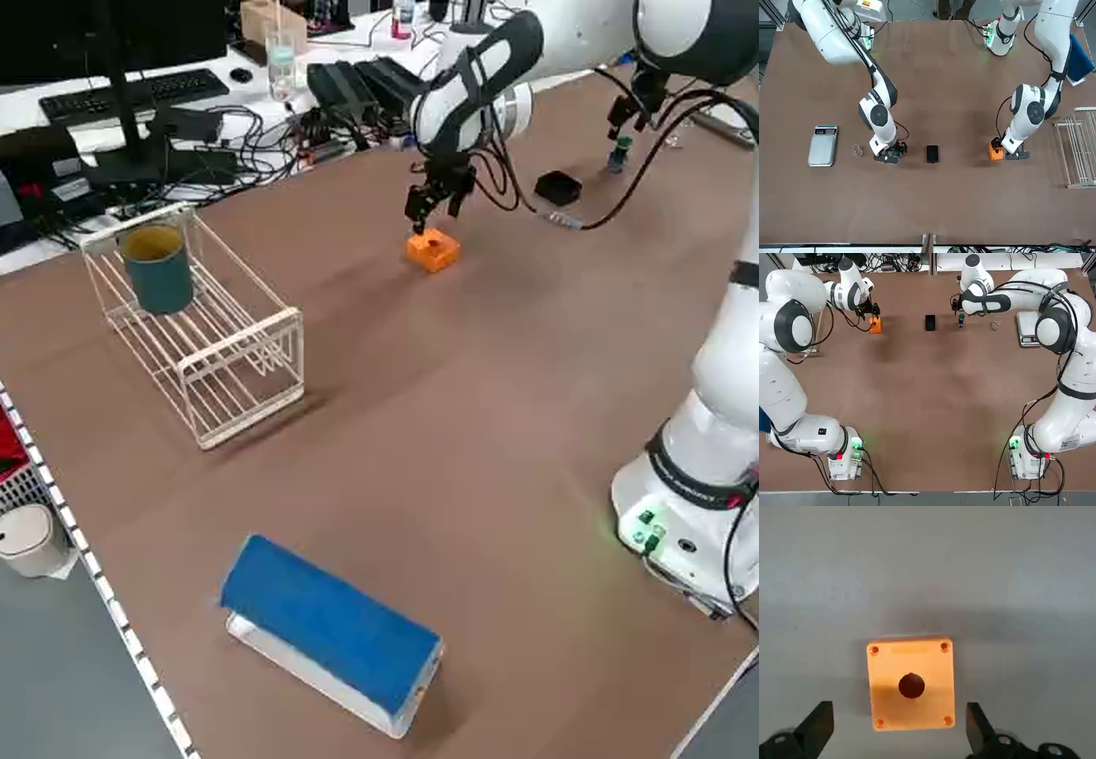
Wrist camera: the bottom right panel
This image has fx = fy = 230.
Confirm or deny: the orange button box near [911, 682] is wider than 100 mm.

No

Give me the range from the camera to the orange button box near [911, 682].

203 mm from the camera.

